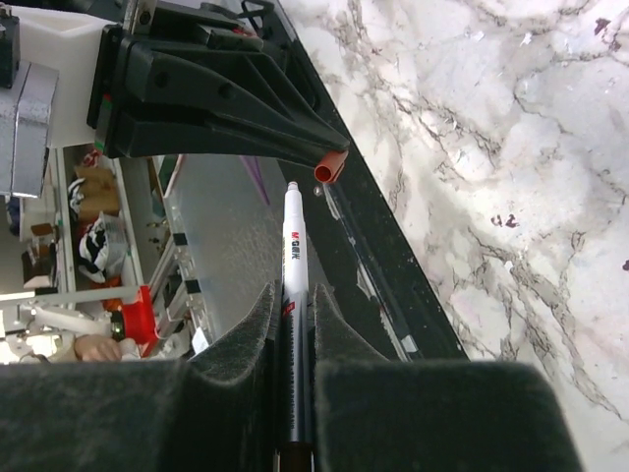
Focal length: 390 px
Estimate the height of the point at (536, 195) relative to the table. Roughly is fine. The point at (536, 195) is 0 centimetres above the table.
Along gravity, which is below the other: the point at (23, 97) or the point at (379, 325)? The one that's lower is the point at (379, 325).
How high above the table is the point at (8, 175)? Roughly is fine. The point at (8, 175) is 30 centimetres above the table.
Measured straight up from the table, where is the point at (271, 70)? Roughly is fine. Measured up from the table, the point at (271, 70) is at 17 centimetres.
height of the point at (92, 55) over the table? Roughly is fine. The point at (92, 55) is 27 centimetres above the table.
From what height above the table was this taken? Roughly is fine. The lens's height over the table is 30 centimetres.
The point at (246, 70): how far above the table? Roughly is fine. The point at (246, 70) is 19 centimetres above the table.
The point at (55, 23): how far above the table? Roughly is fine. The point at (55, 23) is 28 centimetres above the table.
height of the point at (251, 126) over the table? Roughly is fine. The point at (251, 126) is 19 centimetres above the table.
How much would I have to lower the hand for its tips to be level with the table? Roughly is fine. The fingertips are 21 centimetres off the table.
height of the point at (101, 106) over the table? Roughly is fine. The point at (101, 106) is 26 centimetres above the table.
